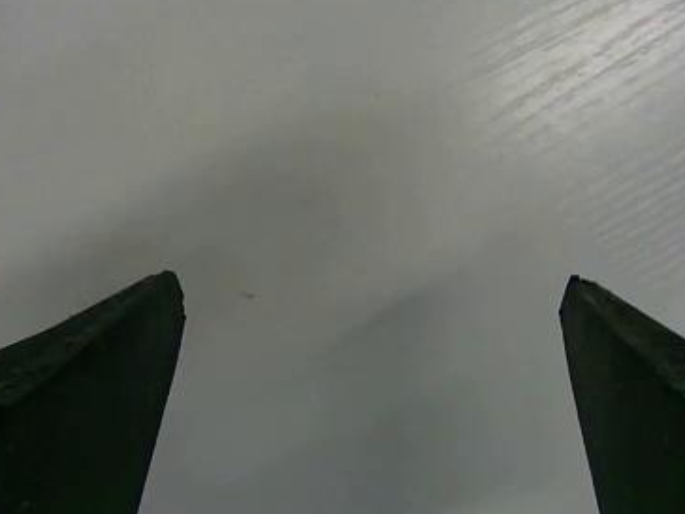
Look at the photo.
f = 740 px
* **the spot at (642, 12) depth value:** 199 mm.
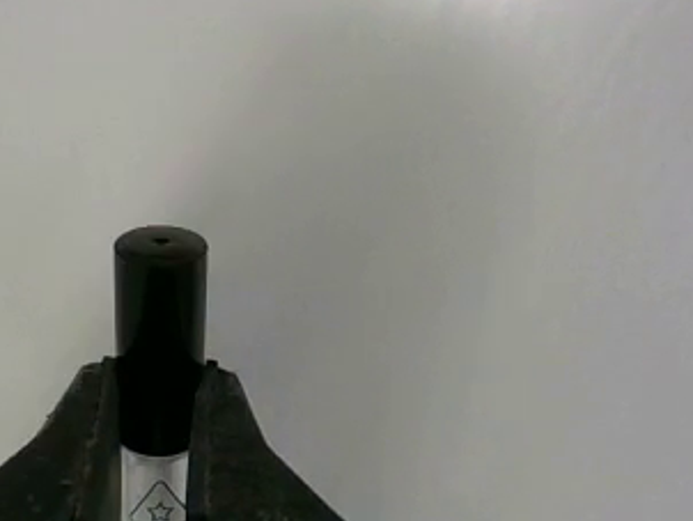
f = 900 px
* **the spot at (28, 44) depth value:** 216 mm.
